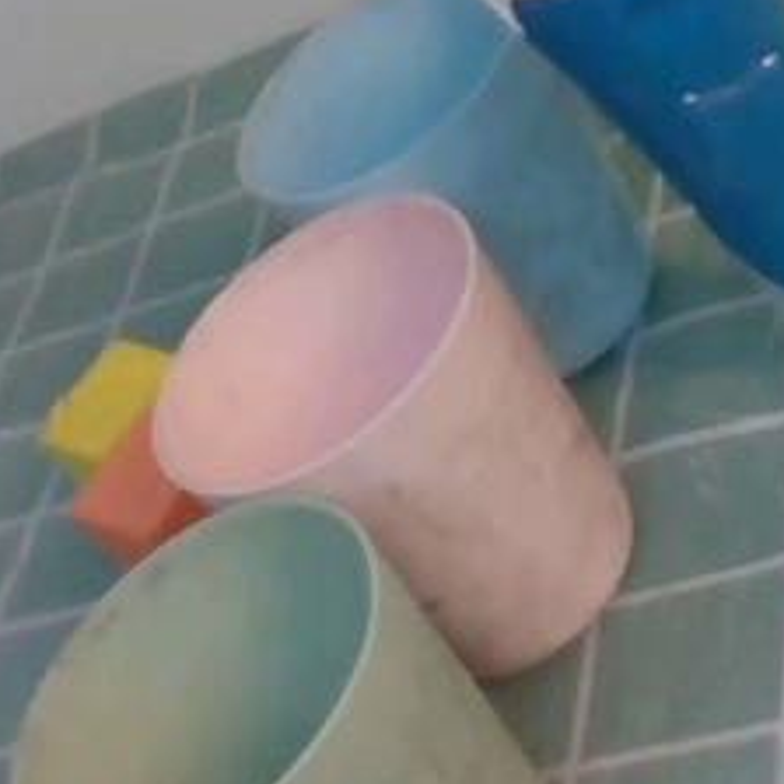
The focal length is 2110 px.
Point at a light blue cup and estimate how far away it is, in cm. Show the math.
Position in the image: (411, 96)
Endpoints: (311, 35), (615, 339)
Span in pixels = √((615 − 311)² + (339 − 35)²) = 430 px
Actual span ≈ 10.5 cm
Depth = focal length × actual span ÷ span in pixels = 2110 × 10.5 ÷ 430 = 51.5 cm
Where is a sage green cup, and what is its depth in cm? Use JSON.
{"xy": [194, 712], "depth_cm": 40.6}
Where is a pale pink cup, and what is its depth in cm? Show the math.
Position in the image: (362, 369)
Endpoints: (226, 287), (629, 546)
Span in pixels = √((629 − 226)² + (546 − 287)²) = 479 px
Actual span ≈ 10.3 cm
Depth = focal length × actual span ÷ span in pixels = 2110 × 10.3 ÷ 479 = 45.4 cm
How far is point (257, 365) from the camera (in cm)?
45.4
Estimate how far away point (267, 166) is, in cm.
49.0
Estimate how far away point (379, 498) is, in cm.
40.6
